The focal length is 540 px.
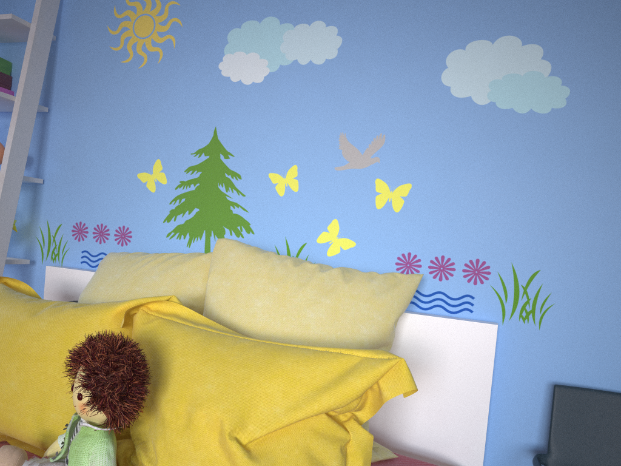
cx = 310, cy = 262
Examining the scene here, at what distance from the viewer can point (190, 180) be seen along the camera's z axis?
6.01 ft

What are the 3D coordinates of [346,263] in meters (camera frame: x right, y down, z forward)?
(0.11, 0.00, 1.65)

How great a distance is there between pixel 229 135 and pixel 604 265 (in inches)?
46.7

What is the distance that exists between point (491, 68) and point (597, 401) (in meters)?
0.94

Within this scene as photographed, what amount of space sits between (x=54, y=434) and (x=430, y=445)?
0.95 meters

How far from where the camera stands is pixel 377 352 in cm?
106

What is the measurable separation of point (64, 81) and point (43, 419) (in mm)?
1377

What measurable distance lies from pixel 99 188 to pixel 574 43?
1.60 meters

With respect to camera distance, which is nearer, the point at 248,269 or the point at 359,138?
the point at 248,269

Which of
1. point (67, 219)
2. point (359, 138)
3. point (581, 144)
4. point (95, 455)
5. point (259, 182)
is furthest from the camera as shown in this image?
point (67, 219)

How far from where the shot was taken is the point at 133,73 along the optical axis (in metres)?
1.91

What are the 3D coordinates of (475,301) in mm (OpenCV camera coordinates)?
(470, 110, 1526)

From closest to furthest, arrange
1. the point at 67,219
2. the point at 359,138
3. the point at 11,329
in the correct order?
the point at 11,329
the point at 359,138
the point at 67,219

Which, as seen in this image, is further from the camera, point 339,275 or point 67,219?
point 67,219

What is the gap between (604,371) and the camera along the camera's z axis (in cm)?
142

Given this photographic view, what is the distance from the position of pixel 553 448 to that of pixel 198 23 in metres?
1.69

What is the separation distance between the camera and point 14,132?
6.11 feet

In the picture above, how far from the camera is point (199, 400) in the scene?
1005 millimetres

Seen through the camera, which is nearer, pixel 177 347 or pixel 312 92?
pixel 177 347

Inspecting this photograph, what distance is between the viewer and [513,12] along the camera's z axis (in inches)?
58.7

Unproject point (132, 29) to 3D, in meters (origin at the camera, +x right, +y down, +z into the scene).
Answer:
(-0.63, -0.83, 1.91)

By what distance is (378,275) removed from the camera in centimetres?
143

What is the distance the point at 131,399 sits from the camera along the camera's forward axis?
3.19 feet
